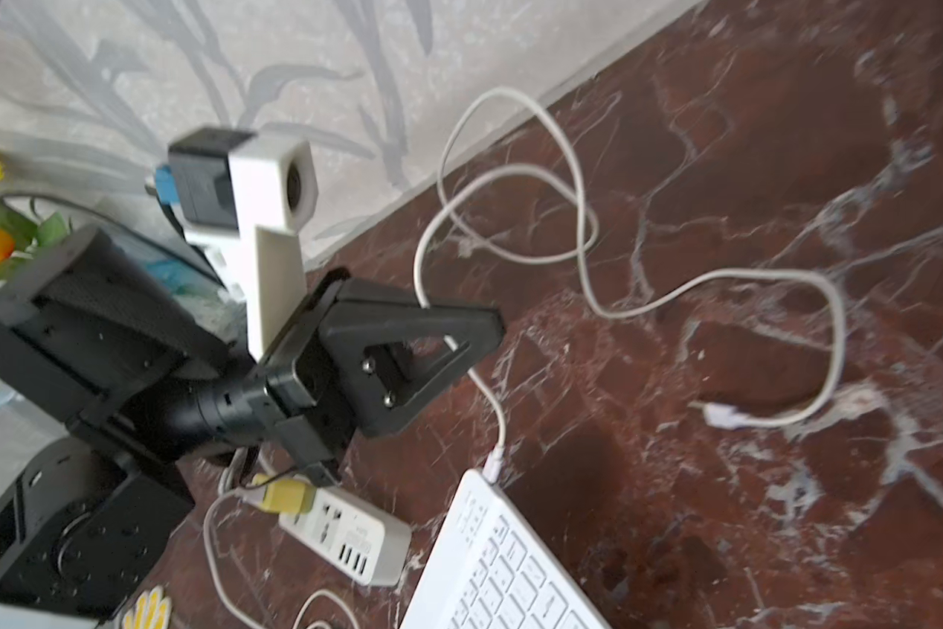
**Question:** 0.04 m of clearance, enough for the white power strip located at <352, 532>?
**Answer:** Nope

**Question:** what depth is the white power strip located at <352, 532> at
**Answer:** 0.438 m

